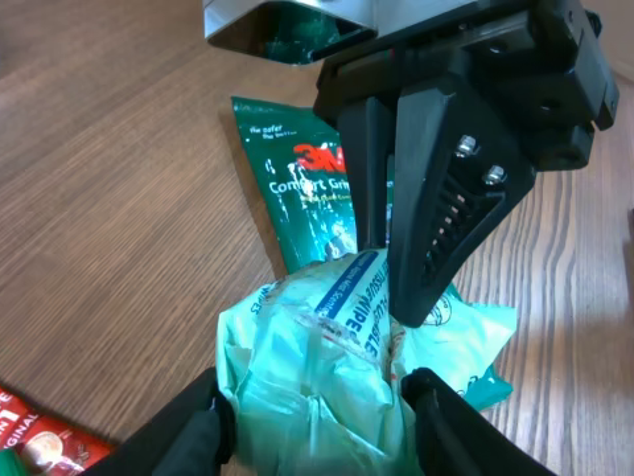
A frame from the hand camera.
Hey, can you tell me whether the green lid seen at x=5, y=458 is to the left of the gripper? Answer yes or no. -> yes
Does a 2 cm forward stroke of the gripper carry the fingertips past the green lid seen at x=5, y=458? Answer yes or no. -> no
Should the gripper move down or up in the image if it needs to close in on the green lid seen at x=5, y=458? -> down
